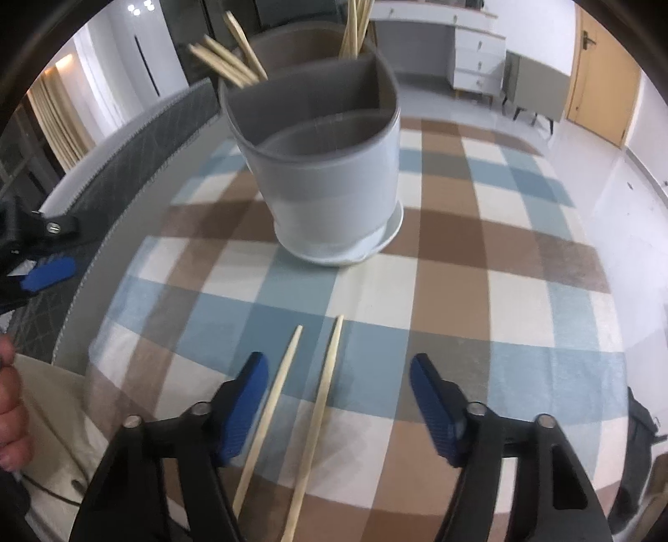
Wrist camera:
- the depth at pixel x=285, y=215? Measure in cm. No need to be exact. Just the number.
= 17
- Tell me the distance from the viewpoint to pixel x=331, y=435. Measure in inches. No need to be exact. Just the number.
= 6
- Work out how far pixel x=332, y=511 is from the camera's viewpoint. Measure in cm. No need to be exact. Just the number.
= 12
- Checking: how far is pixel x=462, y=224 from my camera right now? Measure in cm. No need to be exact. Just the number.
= 22
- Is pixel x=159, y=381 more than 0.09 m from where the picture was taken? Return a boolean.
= true
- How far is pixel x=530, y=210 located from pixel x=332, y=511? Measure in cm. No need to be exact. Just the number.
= 34
